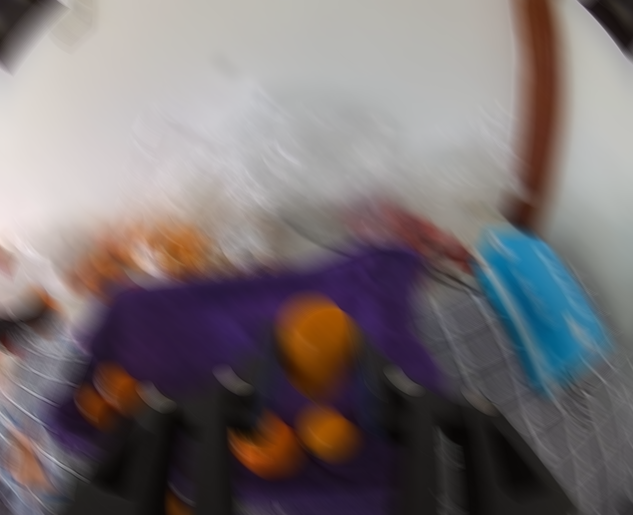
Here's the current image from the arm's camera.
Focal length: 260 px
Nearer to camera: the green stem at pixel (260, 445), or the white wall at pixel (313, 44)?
The green stem
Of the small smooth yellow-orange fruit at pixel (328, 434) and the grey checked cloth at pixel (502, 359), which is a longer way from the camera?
The grey checked cloth
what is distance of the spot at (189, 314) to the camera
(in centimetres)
25.9 centimetres
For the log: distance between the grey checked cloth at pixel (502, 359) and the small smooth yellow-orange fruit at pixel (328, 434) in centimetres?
15.8 centimetres
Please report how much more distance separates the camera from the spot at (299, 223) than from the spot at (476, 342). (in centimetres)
7.9 centimetres
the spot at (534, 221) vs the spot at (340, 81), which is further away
The spot at (534, 221)
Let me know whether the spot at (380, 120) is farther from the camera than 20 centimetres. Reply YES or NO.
NO
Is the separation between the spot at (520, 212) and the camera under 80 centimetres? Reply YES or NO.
YES
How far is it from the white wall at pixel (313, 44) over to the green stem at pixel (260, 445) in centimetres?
42.6 centimetres
